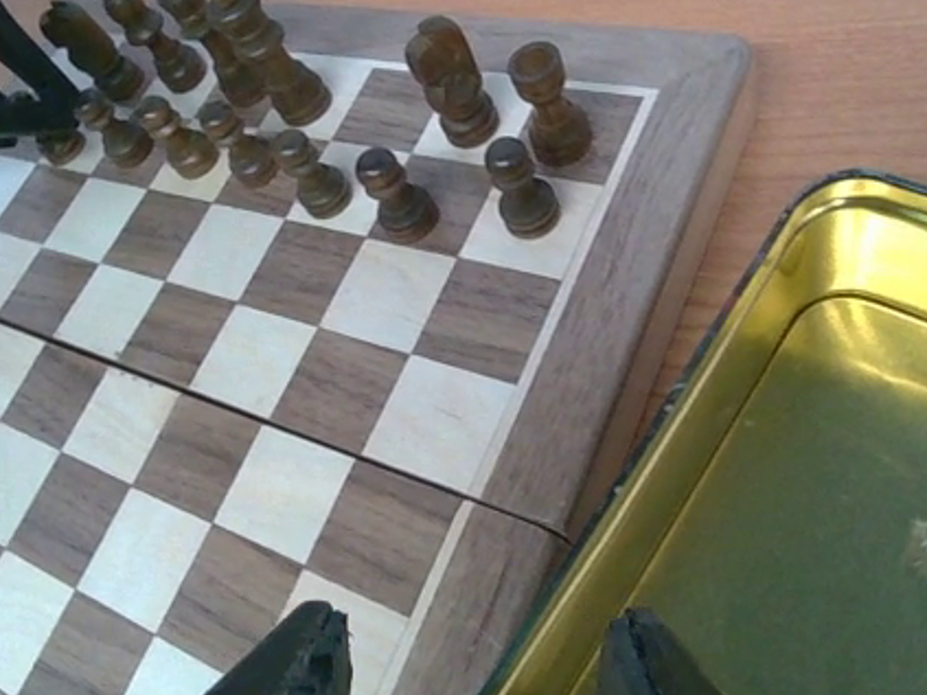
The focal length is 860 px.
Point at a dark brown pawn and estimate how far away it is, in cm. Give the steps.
Position in the image: (562, 134)
Endpoints: (532, 42), (569, 164)
Apparent size = sqrt((569 - 532)^2 + (164 - 42)^2) = 127 px
Actual size: about 3.4 cm
Distance from the camera = focal length * actual size / apparent size = 860 * 3.4 / 127 = 23.0 cm
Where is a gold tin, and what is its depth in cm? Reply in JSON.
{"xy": [893, 509], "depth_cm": 18.4}
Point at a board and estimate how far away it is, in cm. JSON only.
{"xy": [29, 542], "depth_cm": 23.5}
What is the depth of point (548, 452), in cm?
19.5
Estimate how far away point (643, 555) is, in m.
0.194
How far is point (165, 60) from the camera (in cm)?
29.4
